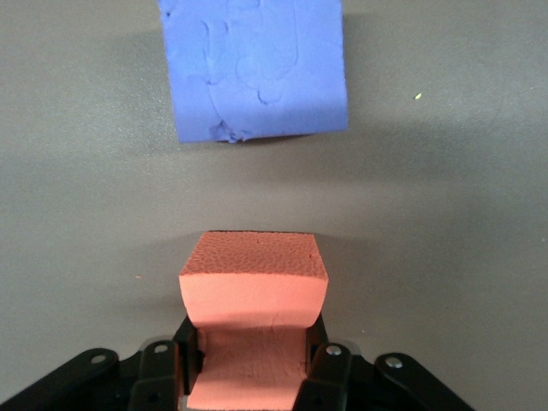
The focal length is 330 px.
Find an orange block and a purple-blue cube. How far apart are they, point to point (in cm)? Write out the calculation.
Orange block: at (254, 287), depth ≈ 13.0 cm
Purple-blue cube: at (256, 68), depth ≈ 11.2 cm
Difference across the image ≈ 7.8 cm
Depth difference = 13.0 - 11.2 = 1.8 cm
Straight-line distance = √(difference across the image² + depth difference²) = √(7.8² + 1.8²) = 8.0 cm
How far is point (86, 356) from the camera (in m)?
0.108
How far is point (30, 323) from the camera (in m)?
0.198
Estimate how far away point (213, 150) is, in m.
0.177
